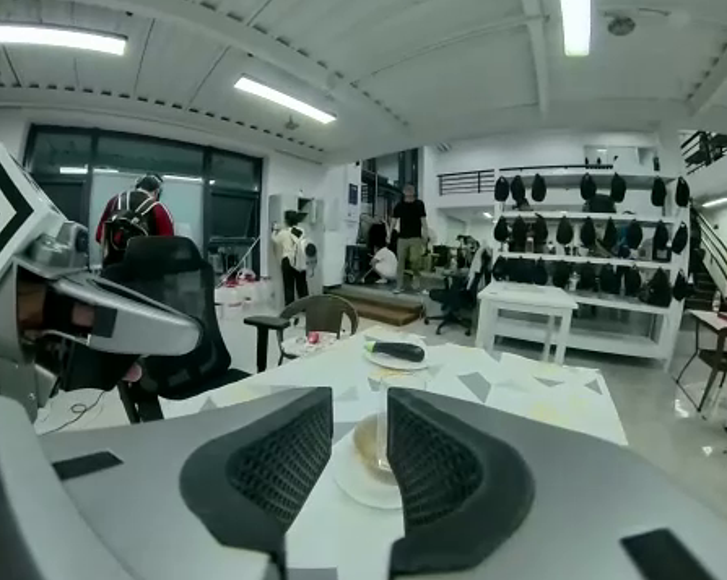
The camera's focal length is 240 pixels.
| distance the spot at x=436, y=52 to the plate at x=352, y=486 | 2805 mm. |
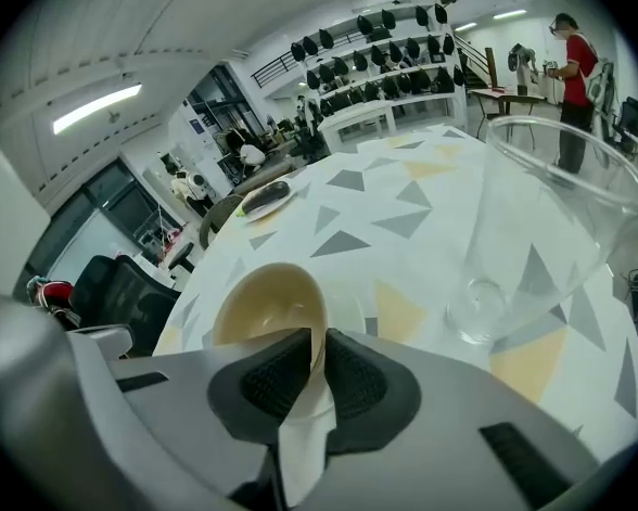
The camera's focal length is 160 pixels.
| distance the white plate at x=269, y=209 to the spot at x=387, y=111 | 1185 mm. |
